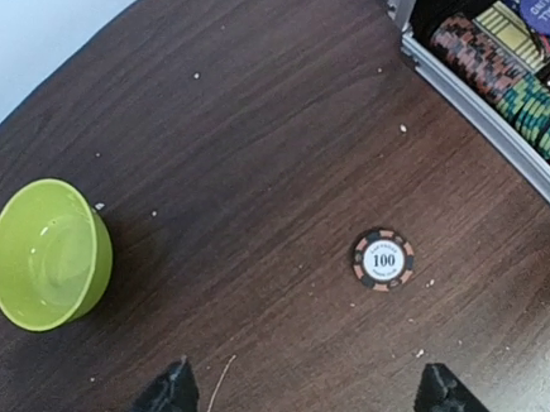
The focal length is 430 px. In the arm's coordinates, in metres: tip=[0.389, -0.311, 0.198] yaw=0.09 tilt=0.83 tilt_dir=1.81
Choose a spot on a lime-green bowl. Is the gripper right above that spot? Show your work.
Lime-green bowl: at (51, 255)
Going straight down, the gripper lands at: (350, 353)
Gap right in the image ≈ -0.240 m
Gap up in the image ≈ 0.062 m
Image right, in the arm's axes = (cos(yaw), sin(yaw)) = (cos(0.09), sin(0.09)) = (0.996, 0.090)
Image up, in the arm's axes = (-sin(yaw), cos(yaw)) = (-0.090, 0.996)
Move = gap right × image right + gap up × image up = -0.240 × (0.996, 0.090) + 0.062 × (-0.090, 0.996) = (-0.245, 0.040) m
Target = tip + move = (0.389, -0.311) + (-0.245, 0.040) = (0.144, -0.271) m
Distance to move = √((-0.245)² + 0.040²) = 0.248 m
Lined up (within 0.02 m)? 0.248 ≥ 0.02, so no
